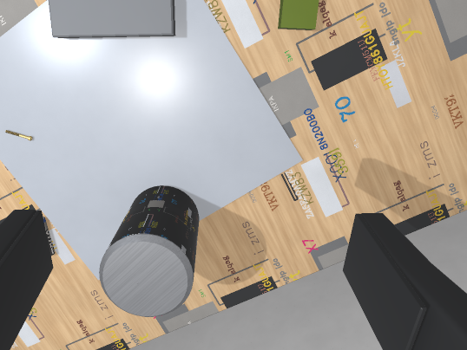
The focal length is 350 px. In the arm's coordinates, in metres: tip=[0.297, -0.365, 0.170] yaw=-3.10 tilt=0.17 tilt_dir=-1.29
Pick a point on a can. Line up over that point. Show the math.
Can: at (153, 254)
Where the gripper would land: (209, 110)
Error right in the picture ≈ -0.039 m
Error up in the picture ≈ -0.092 m
Picture right, in the arm's axes = (cos(yaw), sin(yaw)) = (cos(-3.10), sin(-3.10)) = (-0.999, -0.042)
Picture up, in the arm's axes = (-sin(yaw), cos(yaw)) = (0.042, -0.999)
Move = error right · picture right + error up · picture up = -0.039 · (-0.999, -0.042) + (-0.092) · (0.042, -0.999) = (0.035, 0.094) m
Target = tip + move = (0.297, -0.365) + (0.035, 0.094) = (0.332, -0.271) m
Length of the move = √(0.035² + 0.094²) = 0.100 m
Lined up already (within 0.02 m)? 0.100 ≥ 0.02, so no
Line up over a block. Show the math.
Block: at (298, 11)
Where the gripper would land: (209, 110)
Error right in the picture ≈ 0.076 m
Error up in the picture ≈ 0.091 m
Picture right, in the arm's axes = (cos(yaw), sin(yaw)) = (cos(-3.10), sin(-3.10)) = (-0.999, -0.042)
Picture up, in the arm's axes = (-sin(yaw), cos(yaw)) = (0.042, -0.999)
Move = error right · picture right + error up · picture up = 0.076 · (-0.999, -0.042) + 0.091 · (0.042, -0.999) = (-0.072, -0.094) m
Target = tip + move = (0.297, -0.365) + (-0.072, -0.094) = (0.225, -0.459) m
Length of the move = √((-0.072)² + (-0.094)²) = 0.118 m
Lined up already (within 0.02 m)? 0.118 ≥ 0.02, so no
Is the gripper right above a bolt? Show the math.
Bolt: at (19, 135)
Where the gripper would land: (209, 110)
Error right in the picture ≈ -0.192 m
Error up in the picture ≈ -0.028 m
Picture right, in the arm's axes = (cos(yaw), sin(yaw)) = (cos(-3.10), sin(-3.10)) = (-0.999, -0.042)
Picture up, in the arm's axes = (-sin(yaw), cos(yaw)) = (0.042, -0.999)
Move = error right · picture right + error up · picture up = -0.192 · (-0.999, -0.042) + (-0.028) · (0.042, -0.999) = (0.191, 0.036) m
Target = tip + move = (0.297, -0.365) + (0.191, 0.036) = (0.488, -0.329) m
Length of the move = √(0.191² + 0.036²) = 0.194 m
Lined up (within 0.02 m)? 0.194 ≥ 0.02, so no
